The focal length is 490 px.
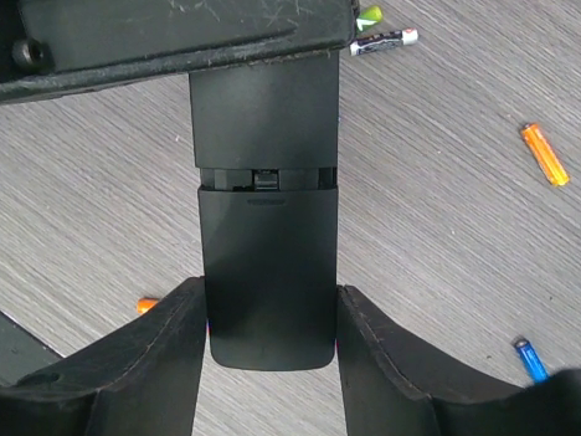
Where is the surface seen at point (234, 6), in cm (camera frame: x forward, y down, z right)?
(10.7, -4.6, -1.2)

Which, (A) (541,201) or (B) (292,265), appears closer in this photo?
(B) (292,265)

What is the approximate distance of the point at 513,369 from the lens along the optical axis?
0.33 metres

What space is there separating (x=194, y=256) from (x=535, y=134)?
23.1cm

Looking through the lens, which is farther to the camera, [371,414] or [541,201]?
[541,201]

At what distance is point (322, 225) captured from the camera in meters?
0.13

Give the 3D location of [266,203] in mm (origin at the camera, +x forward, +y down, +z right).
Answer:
(131, -4, -7)

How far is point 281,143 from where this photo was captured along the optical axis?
0.417 feet

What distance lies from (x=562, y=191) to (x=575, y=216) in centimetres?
1.8

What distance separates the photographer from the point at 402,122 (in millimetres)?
315

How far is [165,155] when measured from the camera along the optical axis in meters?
0.32

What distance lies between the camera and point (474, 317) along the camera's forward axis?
32.4 cm

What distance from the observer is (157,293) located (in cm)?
33.0

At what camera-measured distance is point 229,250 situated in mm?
136

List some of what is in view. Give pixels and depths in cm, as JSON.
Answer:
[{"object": "remote control", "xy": [267, 271], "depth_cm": 13.7}]

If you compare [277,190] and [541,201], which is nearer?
[277,190]

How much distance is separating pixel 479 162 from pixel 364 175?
0.244ft

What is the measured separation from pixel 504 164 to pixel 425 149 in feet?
0.17
